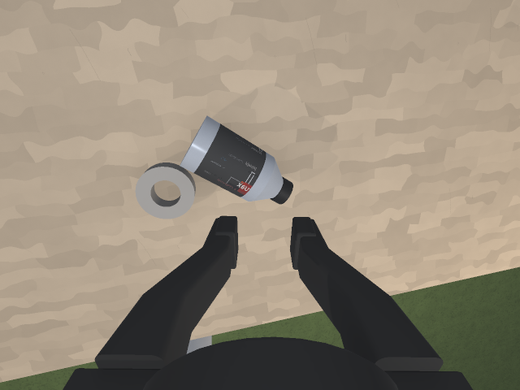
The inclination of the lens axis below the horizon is 66°.
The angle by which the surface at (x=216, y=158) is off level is 2°.
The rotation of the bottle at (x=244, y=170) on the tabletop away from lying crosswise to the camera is 33°.
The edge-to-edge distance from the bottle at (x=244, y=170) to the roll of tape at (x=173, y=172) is 11mm.
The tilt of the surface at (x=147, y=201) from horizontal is 1°.
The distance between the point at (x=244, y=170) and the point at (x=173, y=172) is 83mm.
